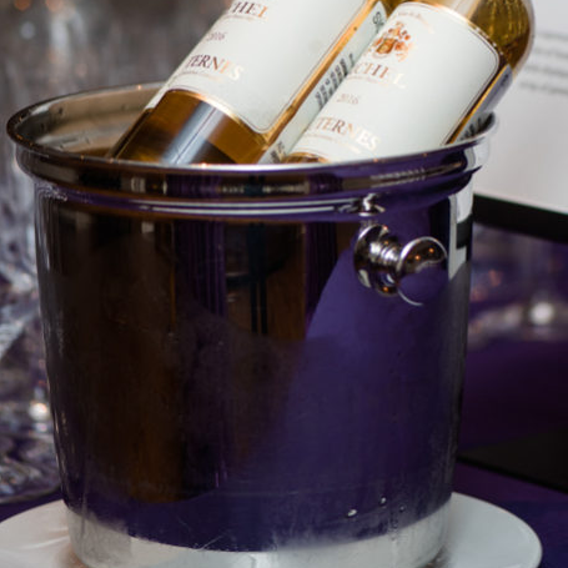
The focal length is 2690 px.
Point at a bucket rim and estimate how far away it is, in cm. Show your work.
Position in the image: (210, 184)
Edge pixels: (10, 137), (466, 184)
Apparent size = sqrt((466 - 10)^2 + (184 - 137)^2) = 458 px
Actual size: about 18.9 cm
Depth = focal length * actual size / apparent size = 2690 * 18.9 / 458 = 111.0 cm
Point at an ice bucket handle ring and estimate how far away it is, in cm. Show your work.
Position in the image: (400, 264)
Edge pixels: (353, 247), (446, 281)
Apparent size = sqrt((446 - 353)^2 + (281 - 247)^2) = 99 px
Actual size: about 4.0 cm
Depth = focal length * actual size / apparent size = 2690 * 4.0 / 99 = 108.7 cm
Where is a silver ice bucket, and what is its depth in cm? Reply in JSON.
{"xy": [250, 363], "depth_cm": 110.1}
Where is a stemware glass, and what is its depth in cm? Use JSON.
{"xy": [523, 292], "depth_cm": 173.4}
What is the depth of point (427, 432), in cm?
114.6
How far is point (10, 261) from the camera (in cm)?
144.3
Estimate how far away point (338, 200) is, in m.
1.09
